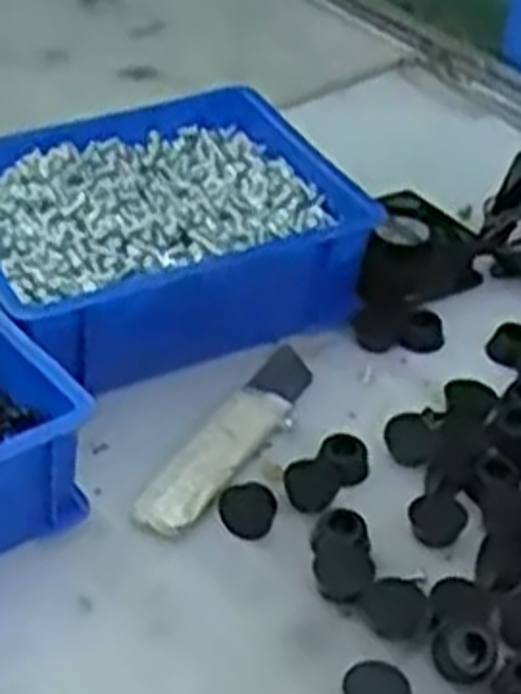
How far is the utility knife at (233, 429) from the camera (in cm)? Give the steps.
Opposite edges: (304, 361), (147, 528)
Real span parallel to the image plane ≈ 10.6 cm
Span in pixels = √((304 - 147)² + (528 - 361)²) = 229 px
Focal length ≈ 1270 px
Distance from the camera = focal length × real span / span in pixels = 1270 × 10.6 / 229 = 58.8 cm
